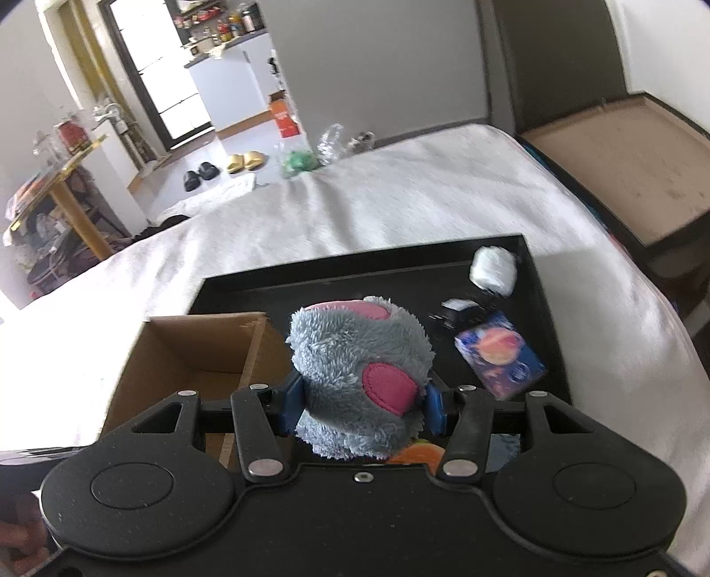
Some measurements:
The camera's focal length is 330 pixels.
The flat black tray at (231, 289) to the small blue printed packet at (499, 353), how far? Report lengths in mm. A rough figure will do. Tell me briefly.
Straight line: 325 mm.
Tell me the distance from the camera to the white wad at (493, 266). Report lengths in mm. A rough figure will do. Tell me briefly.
295 mm, roughly.
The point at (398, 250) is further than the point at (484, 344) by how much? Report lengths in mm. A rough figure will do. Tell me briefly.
About 84 mm further away.
